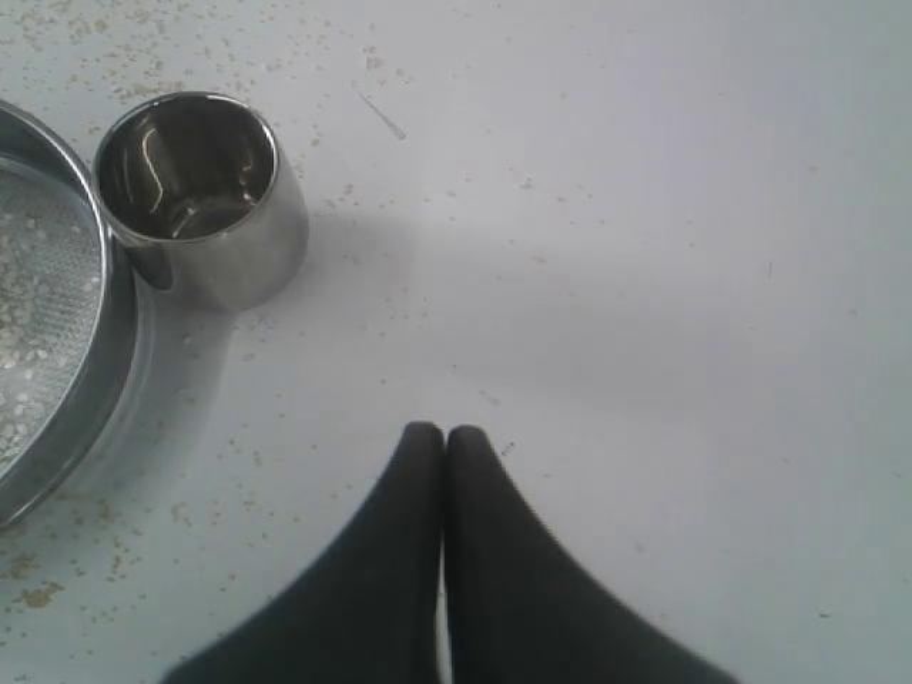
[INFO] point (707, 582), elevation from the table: 0 mm
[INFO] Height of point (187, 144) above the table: 58 mm
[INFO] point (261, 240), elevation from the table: 62 mm
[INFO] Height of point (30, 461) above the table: 42 mm
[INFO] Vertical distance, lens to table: 306 mm
